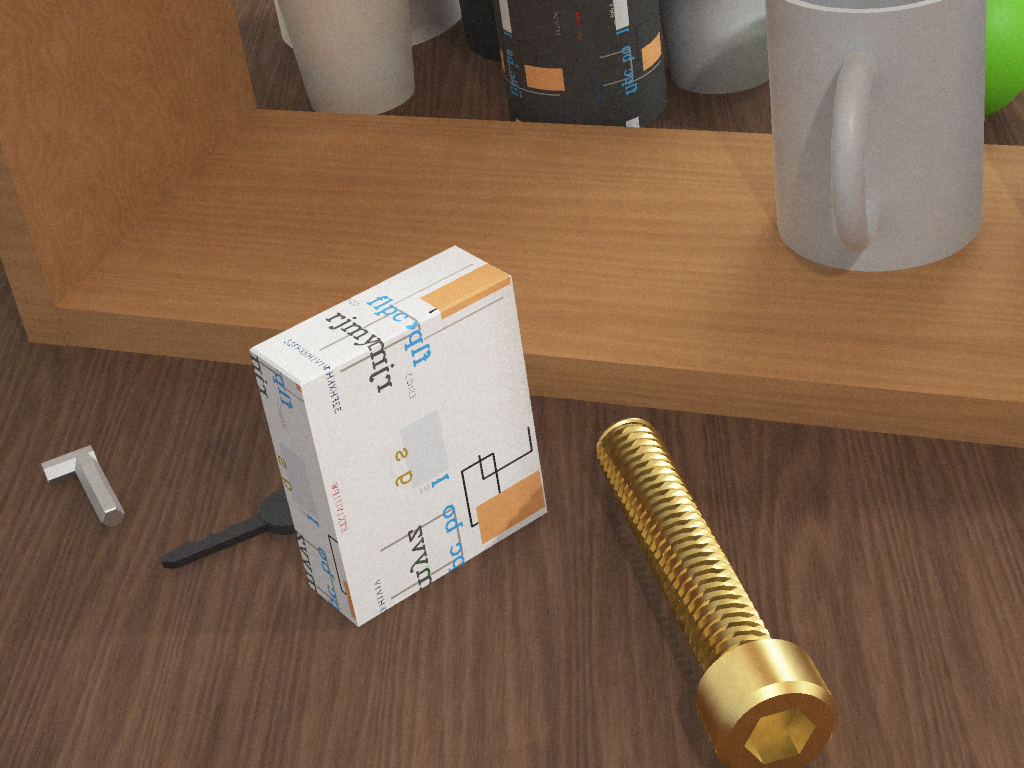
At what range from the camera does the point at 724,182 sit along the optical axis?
65.2 cm

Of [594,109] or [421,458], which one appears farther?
[594,109]

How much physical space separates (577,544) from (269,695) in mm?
99

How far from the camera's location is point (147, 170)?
68.7cm

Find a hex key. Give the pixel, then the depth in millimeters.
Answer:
(89, 480), 565 millimeters

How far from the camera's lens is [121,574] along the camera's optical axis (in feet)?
1.753

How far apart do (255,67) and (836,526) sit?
1.427ft

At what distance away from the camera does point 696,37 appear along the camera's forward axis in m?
0.735

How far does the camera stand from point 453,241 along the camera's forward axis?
0.642m

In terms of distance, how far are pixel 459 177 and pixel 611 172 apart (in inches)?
2.32

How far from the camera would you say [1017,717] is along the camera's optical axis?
17.35 inches

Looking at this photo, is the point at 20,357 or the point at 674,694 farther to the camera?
the point at 20,357

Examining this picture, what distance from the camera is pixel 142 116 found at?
26.77 inches

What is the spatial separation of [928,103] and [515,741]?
0.793ft

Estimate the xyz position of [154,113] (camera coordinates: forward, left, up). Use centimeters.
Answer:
(68.7, 13.8, 10.4)

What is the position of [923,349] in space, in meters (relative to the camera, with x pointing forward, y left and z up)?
(0.548, -0.126, 0.011)

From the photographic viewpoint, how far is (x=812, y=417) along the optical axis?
549mm

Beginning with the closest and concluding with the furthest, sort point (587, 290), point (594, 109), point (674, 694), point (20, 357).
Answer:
point (674, 694) < point (587, 290) < point (20, 357) < point (594, 109)
